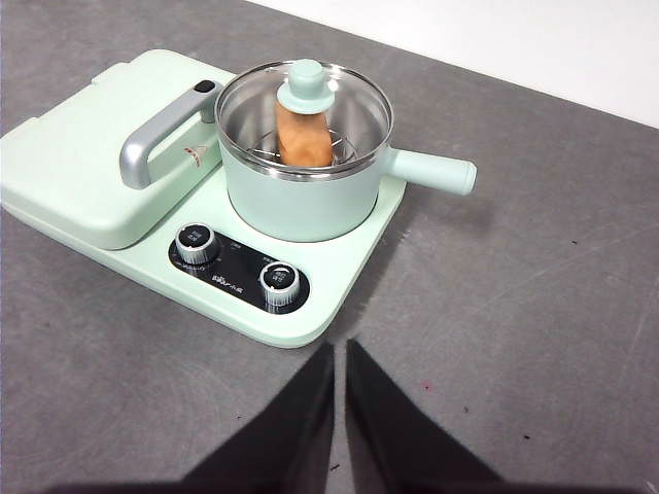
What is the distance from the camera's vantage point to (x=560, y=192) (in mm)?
586

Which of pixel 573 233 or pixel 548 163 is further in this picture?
pixel 548 163

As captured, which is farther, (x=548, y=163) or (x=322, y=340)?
(x=548, y=163)

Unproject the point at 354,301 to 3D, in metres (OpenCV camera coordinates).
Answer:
(0.017, 0.056, 0.467)

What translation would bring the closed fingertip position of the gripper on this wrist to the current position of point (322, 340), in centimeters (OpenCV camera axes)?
(-1.5, 6.0, 31.4)

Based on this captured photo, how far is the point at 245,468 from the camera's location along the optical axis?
0.069m

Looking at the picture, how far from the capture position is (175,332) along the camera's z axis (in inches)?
16.96

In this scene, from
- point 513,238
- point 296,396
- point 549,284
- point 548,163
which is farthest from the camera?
point 548,163

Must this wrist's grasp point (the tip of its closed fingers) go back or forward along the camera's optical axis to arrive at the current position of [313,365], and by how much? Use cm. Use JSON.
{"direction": "back", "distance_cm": 1.7}

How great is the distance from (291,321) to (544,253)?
0.308 metres

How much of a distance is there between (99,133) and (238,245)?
0.182 meters

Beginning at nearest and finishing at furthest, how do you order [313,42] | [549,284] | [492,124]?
[549,284], [492,124], [313,42]

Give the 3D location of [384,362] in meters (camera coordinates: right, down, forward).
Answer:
(0.043, 0.109, 0.429)

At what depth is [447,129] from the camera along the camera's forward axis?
0.649m

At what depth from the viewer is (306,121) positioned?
40.1 centimetres

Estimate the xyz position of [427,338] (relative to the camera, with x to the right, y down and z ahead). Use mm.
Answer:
(87, 90, 448)

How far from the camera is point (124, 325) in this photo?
1.415 feet

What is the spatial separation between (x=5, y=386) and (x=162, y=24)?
1.999ft

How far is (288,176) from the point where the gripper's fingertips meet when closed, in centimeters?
26.3

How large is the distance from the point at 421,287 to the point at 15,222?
0.433m

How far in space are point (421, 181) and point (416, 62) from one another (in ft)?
1.320

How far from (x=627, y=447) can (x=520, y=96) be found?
509mm

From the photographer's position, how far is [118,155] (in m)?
0.439

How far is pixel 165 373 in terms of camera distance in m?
0.407

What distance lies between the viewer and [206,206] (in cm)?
45.4

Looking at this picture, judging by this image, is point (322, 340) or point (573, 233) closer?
point (322, 340)

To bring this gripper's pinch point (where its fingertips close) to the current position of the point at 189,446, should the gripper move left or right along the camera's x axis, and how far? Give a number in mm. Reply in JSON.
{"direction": "left", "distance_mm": 119}
